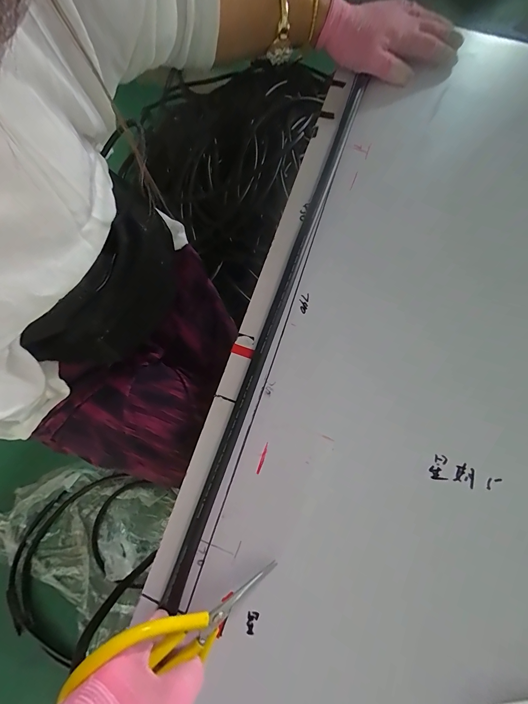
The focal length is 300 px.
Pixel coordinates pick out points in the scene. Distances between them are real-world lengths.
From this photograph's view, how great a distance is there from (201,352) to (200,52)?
1.160 ft

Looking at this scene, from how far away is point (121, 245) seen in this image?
347 millimetres

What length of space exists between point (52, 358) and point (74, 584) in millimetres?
910

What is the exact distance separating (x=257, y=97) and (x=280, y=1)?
3.112 feet

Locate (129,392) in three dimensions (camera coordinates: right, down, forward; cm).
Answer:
(-17.3, 5.1, 39.1)

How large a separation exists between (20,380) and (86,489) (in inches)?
31.83

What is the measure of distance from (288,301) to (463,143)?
33.5 centimetres

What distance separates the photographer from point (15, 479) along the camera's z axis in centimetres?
126.9

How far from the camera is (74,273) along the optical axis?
0.278 metres

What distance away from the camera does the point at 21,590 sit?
0.884 metres

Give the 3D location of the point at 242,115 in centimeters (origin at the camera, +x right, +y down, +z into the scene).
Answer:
(-8.5, -92.6, 119.1)

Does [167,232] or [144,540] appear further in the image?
[144,540]

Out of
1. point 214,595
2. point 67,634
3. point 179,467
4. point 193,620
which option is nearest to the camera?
point 193,620

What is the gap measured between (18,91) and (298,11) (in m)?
0.365

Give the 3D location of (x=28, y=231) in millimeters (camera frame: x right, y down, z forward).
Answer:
(-176, -90, 228)

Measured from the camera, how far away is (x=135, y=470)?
385mm

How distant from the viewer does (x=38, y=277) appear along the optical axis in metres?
0.248

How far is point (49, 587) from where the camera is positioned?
89.5 cm

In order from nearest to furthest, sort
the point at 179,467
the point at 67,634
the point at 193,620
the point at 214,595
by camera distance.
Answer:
the point at 193,620, the point at 214,595, the point at 179,467, the point at 67,634

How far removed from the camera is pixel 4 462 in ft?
4.227

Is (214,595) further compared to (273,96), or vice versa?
(273,96)

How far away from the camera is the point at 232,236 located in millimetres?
927

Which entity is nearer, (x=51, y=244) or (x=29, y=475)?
(x=51, y=244)
